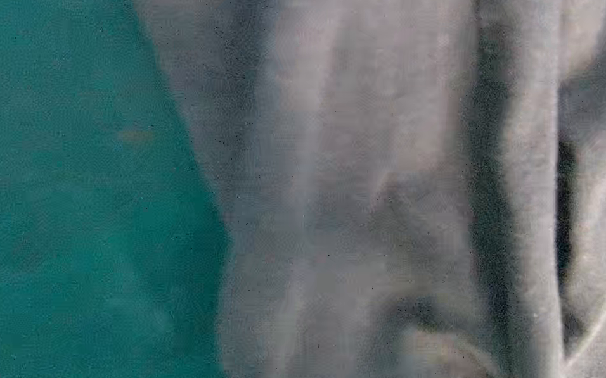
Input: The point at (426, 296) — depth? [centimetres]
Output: approximately 10.0 cm
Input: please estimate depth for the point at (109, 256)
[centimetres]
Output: approximately 8.3 cm
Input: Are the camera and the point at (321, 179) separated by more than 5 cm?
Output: yes
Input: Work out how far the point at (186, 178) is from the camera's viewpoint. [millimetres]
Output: approximately 83 mm
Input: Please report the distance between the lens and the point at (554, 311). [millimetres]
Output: approximately 97 mm
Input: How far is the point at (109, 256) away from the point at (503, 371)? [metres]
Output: approximately 0.092 m
